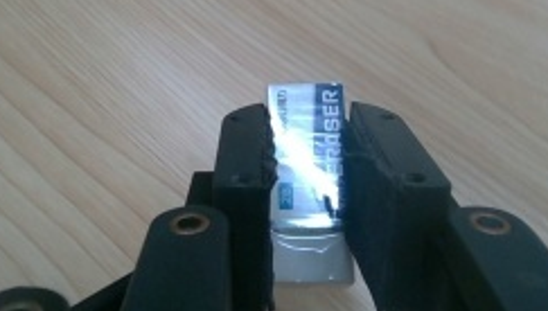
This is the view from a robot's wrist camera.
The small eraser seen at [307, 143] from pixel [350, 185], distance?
1.1 centimetres

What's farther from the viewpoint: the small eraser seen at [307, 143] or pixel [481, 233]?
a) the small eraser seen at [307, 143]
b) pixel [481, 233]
a

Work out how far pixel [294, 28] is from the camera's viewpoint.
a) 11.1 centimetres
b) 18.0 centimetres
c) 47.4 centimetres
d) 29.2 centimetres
b

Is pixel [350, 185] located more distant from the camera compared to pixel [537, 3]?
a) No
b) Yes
a

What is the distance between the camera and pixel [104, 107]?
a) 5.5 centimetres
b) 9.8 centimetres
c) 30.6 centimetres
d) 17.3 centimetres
d

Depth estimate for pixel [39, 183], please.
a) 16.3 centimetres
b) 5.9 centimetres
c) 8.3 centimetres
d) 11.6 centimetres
a

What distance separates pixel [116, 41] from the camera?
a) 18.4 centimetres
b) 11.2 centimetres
a

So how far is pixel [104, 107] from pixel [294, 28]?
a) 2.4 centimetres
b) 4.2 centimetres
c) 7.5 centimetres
c

